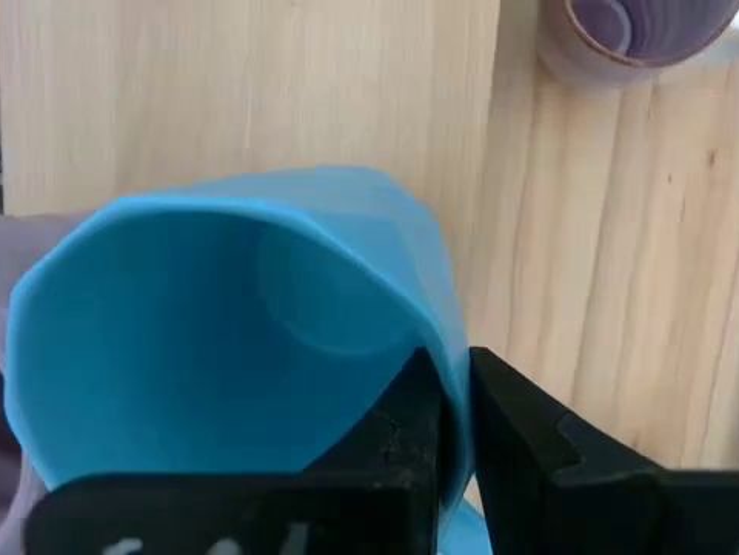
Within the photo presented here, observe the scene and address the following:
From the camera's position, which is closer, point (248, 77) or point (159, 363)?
point (159, 363)

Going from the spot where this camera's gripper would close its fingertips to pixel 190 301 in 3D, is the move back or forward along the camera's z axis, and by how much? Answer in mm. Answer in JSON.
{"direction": "forward", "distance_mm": 34}

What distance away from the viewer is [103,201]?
0.21 metres

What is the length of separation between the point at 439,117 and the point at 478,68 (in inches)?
0.92

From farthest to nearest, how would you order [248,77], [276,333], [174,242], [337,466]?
[248,77] > [276,333] > [174,242] > [337,466]

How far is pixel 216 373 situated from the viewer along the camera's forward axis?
151 millimetres

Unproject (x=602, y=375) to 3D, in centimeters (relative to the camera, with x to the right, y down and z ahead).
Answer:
(16.5, 6.9, 34.3)

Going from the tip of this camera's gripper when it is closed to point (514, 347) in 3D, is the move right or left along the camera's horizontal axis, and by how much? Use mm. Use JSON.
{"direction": "right", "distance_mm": 83}

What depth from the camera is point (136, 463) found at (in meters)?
0.12

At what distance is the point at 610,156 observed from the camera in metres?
0.32

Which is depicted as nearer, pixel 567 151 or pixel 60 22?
pixel 60 22

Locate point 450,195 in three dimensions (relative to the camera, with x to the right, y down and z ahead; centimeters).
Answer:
(3.2, -3.2, 19.6)

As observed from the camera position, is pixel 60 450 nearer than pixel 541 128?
Yes

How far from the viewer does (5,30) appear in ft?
0.69

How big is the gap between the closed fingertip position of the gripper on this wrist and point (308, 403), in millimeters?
70

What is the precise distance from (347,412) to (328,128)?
10.8 centimetres

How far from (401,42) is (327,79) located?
3.1cm

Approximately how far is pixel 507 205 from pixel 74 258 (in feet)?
0.94

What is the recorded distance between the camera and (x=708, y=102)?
0.31 meters

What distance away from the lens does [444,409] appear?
0.283ft

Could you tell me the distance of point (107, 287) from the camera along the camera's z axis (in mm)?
110

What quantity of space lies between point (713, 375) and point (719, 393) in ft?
0.05

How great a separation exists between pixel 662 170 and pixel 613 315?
103 millimetres

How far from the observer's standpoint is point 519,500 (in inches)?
2.66

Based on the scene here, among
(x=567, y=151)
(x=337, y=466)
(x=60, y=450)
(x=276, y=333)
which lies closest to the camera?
(x=337, y=466)

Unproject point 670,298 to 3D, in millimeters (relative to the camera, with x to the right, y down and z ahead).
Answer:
(208, 14, 330)

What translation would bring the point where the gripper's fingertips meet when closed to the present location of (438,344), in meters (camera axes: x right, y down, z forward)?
(-0.008, -0.008, -0.024)
